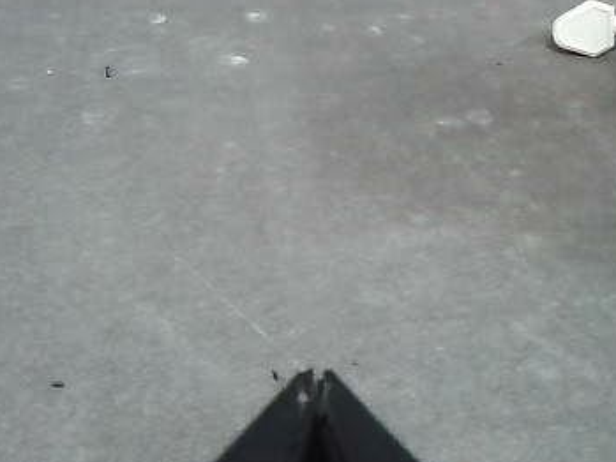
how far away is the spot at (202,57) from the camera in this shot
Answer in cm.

around 49.3 cm

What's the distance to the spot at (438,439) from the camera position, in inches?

around 10.1 in

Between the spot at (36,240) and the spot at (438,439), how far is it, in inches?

around 7.3 in

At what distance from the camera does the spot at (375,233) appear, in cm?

around 34.8 cm

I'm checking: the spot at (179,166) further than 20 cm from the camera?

yes

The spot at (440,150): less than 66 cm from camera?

yes

